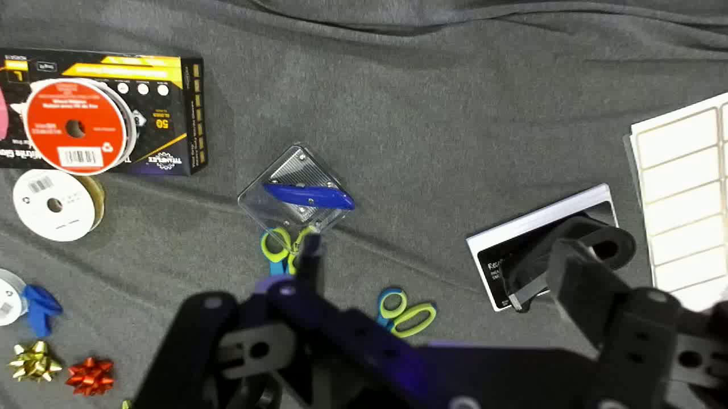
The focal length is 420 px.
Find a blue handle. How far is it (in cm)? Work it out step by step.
Position in the image: (317, 196)
Edge pixels: (266, 191), (353, 200)
Size in the image = sqrt((353 - 266)^2 + (200 - 191)^2) = 87 px
Actual size ≈ 11.2 cm
Distance = focal length * actual size / size in the image = 420 * 11.2 / 87 = 54.1 cm
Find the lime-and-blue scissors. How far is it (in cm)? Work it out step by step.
Position in the image: (390, 317)
Edge pixels: (377, 302), (427, 326)
Size in the image = sqrt((427 - 377)^2 + (326 - 302)^2) = 55 px
Actual size ≈ 8.4 cm
Distance = focal length * actual size / size in the image = 420 * 8.4 / 55 = 64.1 cm
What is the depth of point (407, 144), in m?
0.532
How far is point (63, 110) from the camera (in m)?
0.427
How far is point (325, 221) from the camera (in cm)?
54.8
